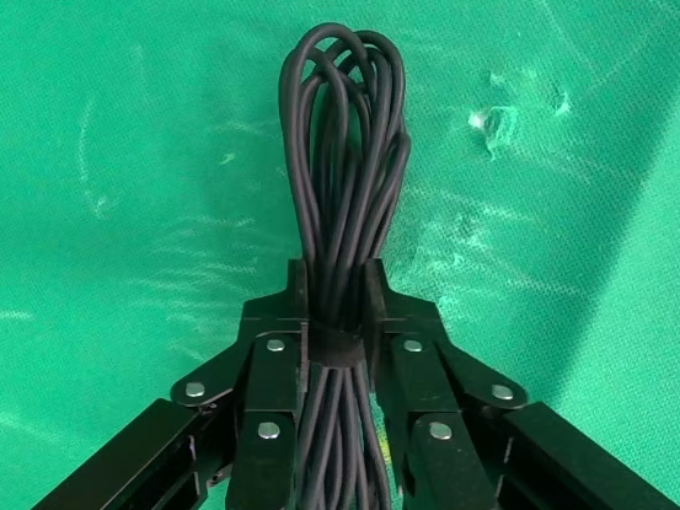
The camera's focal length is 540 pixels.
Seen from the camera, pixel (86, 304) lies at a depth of 188 millimeters.
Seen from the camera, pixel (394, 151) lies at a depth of 163 millimeters.
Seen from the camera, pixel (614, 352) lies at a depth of 185 millimeters.
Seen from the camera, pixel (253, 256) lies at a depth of 185 millimeters.
